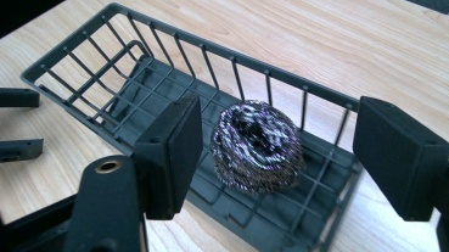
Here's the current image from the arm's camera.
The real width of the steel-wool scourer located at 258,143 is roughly 2.1 inches.
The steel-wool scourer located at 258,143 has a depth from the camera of 5.6 inches.
